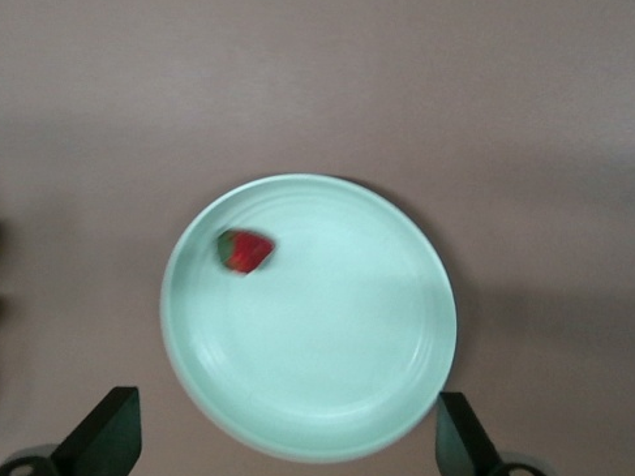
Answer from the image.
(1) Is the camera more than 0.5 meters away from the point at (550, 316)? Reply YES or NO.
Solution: NO
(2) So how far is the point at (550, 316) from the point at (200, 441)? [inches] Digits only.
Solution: 11.0
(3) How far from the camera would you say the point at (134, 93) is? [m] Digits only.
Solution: 0.352
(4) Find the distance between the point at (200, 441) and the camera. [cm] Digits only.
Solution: 40.3
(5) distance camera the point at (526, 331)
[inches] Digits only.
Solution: 13.1
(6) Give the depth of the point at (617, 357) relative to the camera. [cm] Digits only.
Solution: 32.6
